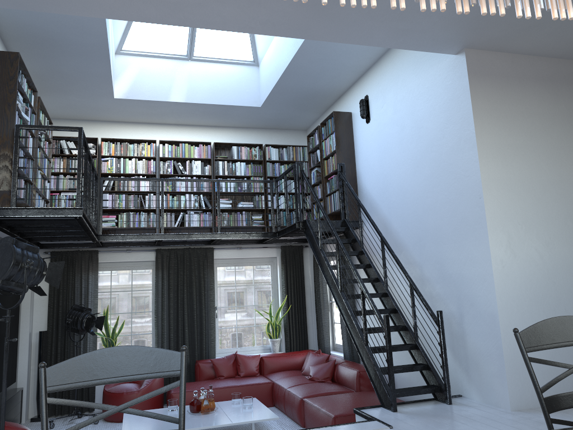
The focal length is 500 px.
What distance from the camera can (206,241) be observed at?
27.2 ft

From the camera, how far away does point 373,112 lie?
664cm

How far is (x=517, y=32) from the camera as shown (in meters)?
4.55

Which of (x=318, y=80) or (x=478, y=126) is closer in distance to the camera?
(x=478, y=126)

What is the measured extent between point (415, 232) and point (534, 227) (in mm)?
1314

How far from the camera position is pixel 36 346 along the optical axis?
7.31 m

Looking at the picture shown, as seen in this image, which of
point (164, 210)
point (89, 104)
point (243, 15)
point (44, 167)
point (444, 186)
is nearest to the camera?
point (243, 15)

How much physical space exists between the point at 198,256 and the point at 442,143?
4561 millimetres

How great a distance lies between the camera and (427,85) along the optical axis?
5.42 meters

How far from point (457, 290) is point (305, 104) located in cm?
413

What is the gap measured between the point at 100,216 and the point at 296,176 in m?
2.84

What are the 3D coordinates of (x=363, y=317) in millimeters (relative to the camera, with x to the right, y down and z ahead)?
(766, 1220, 4935)

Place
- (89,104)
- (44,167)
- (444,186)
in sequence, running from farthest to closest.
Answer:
1. (89,104)
2. (44,167)
3. (444,186)

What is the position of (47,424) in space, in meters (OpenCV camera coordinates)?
(-0.65, 0.62, 1.34)

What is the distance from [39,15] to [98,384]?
484 cm

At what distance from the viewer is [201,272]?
8.08 m

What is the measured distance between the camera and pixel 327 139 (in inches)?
296

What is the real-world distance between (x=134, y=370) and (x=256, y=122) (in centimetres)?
746

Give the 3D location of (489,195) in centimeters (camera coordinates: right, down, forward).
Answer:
(187, 0, 455)

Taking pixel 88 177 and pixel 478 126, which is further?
pixel 88 177

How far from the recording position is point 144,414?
4.65ft

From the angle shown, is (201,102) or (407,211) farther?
(201,102)

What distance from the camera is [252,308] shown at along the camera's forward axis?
8474 millimetres
